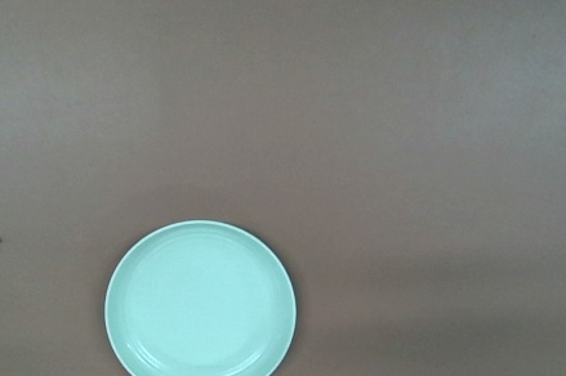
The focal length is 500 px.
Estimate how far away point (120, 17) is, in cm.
48.7
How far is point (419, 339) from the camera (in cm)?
55.2
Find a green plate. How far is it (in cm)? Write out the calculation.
Position in the image: (201, 310)
Edges: (105, 312), (295, 312)
Span in the image = 295 − 105 = 190 px
True span ≈ 19.9 cm
Distance from the camera = focal length × true span ÷ span in the image = 500 × 19.9 ÷ 190 = 52.4 cm
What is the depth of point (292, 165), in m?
0.516
